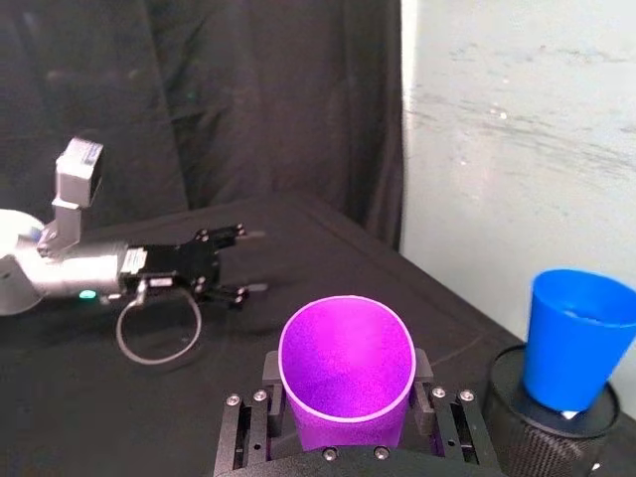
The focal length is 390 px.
[INFO] measured distance pixel (257, 169) to the purple cup at (347, 358): 0.750 m
[INFO] camera range to the purple cup at (347, 358): 0.174 m
[INFO] closer: pixel (175, 380) or pixel (384, 166): pixel (175, 380)
